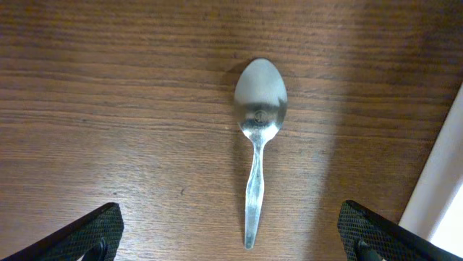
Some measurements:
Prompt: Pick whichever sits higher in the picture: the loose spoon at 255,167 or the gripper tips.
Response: the loose spoon at 255,167

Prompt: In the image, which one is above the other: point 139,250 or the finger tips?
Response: the finger tips

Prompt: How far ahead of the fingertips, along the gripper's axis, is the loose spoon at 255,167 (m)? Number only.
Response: 0.049

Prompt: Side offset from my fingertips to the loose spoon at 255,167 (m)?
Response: 0.015 right

